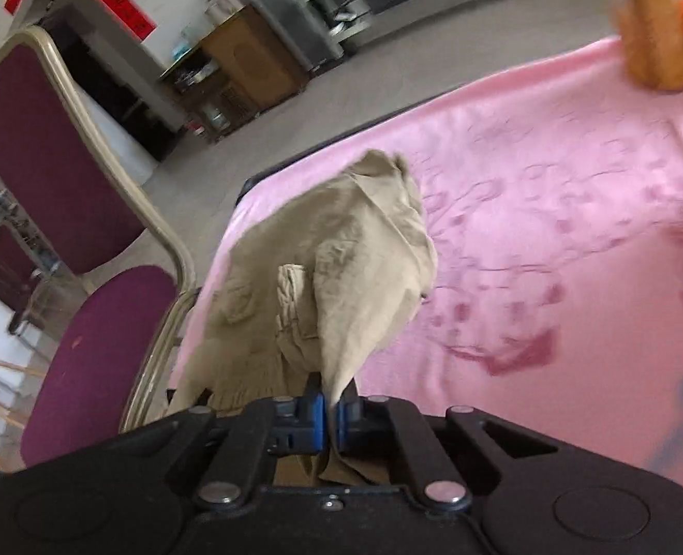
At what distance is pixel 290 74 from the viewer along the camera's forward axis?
1998mm

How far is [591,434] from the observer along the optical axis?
16.9 centimetres

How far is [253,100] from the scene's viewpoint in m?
2.116

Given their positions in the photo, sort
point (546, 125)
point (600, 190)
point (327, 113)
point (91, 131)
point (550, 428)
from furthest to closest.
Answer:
point (327, 113), point (91, 131), point (546, 125), point (600, 190), point (550, 428)

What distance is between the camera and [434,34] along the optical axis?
5.329ft

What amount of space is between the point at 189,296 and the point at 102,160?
0.801ft

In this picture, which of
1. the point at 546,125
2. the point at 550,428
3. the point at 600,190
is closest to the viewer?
the point at 550,428

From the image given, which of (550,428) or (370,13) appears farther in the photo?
(370,13)

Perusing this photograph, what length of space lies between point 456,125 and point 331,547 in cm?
43.7

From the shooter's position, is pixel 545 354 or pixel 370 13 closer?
pixel 545 354

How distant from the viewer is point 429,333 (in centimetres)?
27.3

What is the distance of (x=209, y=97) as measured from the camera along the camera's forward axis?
2.134m

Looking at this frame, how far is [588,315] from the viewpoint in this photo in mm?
210

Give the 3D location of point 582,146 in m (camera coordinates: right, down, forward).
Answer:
(0.218, -0.120, 0.285)

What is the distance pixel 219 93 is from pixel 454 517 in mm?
2482

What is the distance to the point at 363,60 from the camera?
73.72 inches

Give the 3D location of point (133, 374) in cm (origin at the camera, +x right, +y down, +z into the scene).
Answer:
(-26.9, 12.3, 43.6)

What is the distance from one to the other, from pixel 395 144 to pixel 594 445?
1.268 feet

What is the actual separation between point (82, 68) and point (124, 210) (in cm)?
359.6

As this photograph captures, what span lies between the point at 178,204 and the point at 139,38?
1335mm

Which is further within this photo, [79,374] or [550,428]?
[79,374]

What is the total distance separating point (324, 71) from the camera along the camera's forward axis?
208.4 cm

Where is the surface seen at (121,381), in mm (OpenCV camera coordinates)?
(-282, 132, 423)
